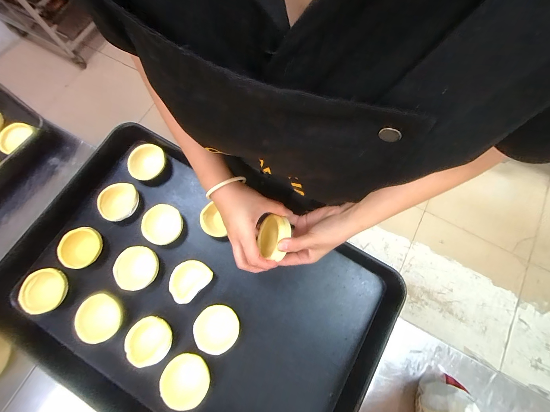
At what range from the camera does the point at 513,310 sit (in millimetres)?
1230

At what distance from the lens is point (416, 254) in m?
1.312

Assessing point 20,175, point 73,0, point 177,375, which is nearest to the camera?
point 177,375

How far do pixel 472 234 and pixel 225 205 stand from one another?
5.140 feet

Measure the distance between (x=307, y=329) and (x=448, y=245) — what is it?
1.282m

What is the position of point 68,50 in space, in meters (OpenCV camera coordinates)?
(-1.333, -1.008, 1.555)

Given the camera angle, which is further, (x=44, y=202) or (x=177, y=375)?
(x=44, y=202)

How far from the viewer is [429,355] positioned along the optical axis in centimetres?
40.5

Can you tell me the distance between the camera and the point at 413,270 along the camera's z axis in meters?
1.295

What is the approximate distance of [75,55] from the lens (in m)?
1.613

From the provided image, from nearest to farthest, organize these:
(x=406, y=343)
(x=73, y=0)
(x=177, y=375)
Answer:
1. (x=177, y=375)
2. (x=406, y=343)
3. (x=73, y=0)

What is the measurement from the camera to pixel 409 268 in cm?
130.2

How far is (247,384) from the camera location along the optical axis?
388 mm

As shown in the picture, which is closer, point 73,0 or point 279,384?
point 279,384

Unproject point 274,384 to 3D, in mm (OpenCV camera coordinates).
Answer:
(0, 286, 386)

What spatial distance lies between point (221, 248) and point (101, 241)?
0.214 meters

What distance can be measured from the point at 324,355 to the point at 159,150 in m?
0.475

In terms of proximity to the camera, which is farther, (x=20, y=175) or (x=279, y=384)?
(x=20, y=175)

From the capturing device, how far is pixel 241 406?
14.94 inches

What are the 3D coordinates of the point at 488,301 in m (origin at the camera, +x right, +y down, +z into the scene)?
(1.104, 0.491, 1.242)

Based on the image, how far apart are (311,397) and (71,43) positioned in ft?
7.543

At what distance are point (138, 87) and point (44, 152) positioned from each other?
156.8 cm

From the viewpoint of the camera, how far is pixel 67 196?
0.427 m
